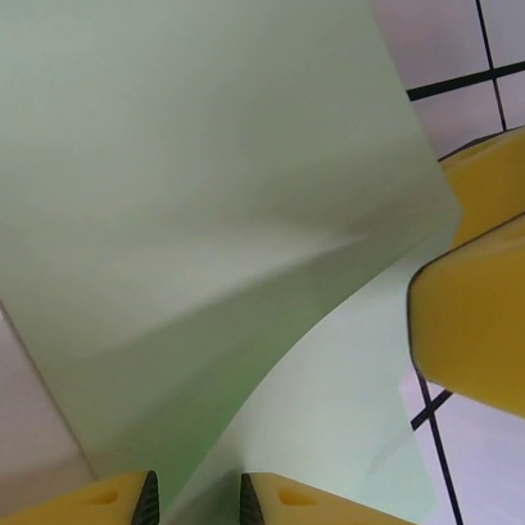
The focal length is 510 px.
**Question:** Say the move that gets the fingers lined up with the paper at [170, 193]. A rough figure will do. Don't use digits.
**Answer:** left by zero inches and up by two inches

**Question:** Can you tell how far the paper at [170, 193] is from the camera? A rough figure will do. Don't use digits.
**Answer:** four inches

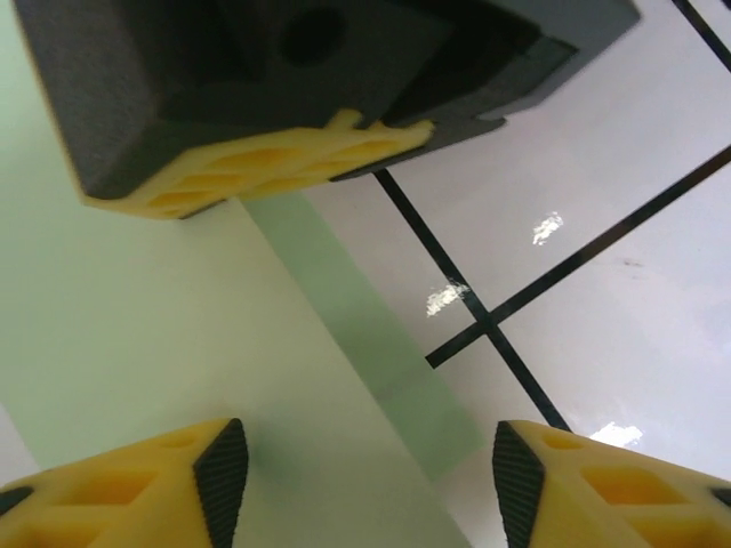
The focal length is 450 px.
**Question:** Say the move that gets the fingers lined up with the white tile at [617, 320]. A rough figure will do. Don't use digits.
**Answer:** right by three inches and up by zero inches

**Question:** Can you tell how far the paper at [126, 343] is from the camera? A rough figure will do. Don't use digits.
**Answer:** five inches

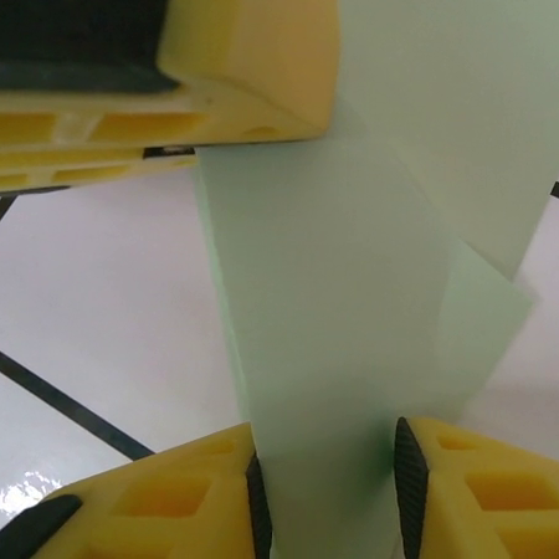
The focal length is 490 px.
**Question:** Can you tell how far the paper at [328, 336] is from the camera? A rough figure will do. Don't use digits.
**Answer:** four inches

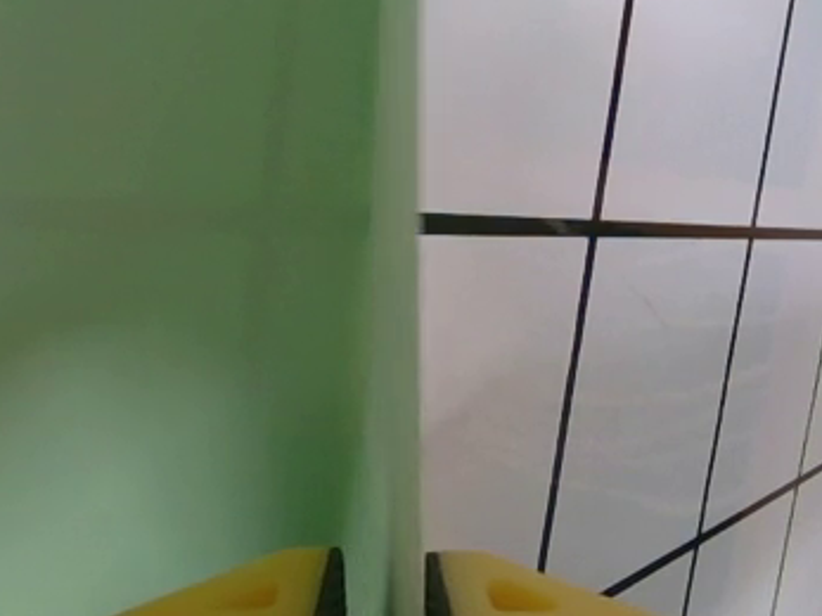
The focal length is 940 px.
**Question:** Can you tell how far the paper at [46, 152] is from the camera? A rough figure will do. Don't use digits.
**Answer:** four inches

